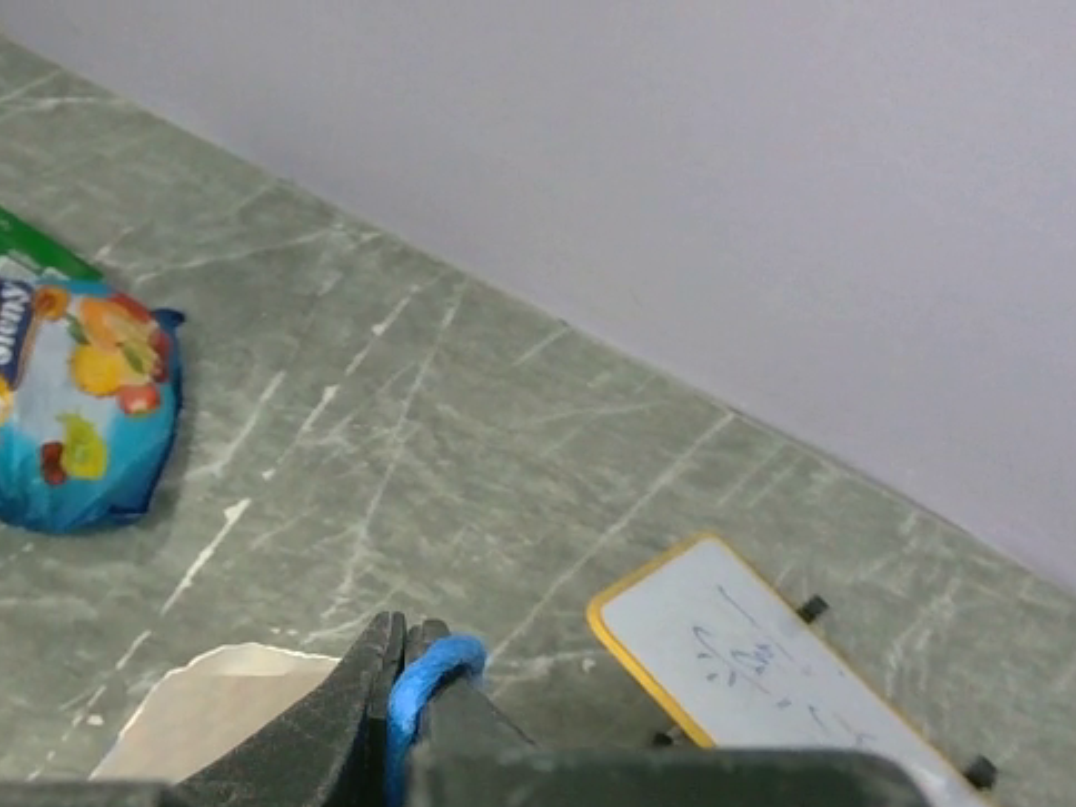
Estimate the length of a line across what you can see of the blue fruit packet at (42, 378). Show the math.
Real size ≈ 16.1 cm
Edge pixels: (13, 523), (62, 281)
Size in the image = √((62 − 13)² + (523 − 281)²) = 247 px
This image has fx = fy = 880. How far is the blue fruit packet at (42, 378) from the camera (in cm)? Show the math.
Distance = focal length × real size ÷ size in the image = 880 × 16.1 ÷ 247 = 57.4 cm
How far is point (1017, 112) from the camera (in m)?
0.447
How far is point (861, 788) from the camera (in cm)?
4.1
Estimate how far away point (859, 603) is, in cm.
63.9
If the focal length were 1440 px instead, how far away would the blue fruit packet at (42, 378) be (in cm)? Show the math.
Distance = focal length × real size ÷ size in the image = 1440 × 16.1 ÷ 247 = 93.9 cm
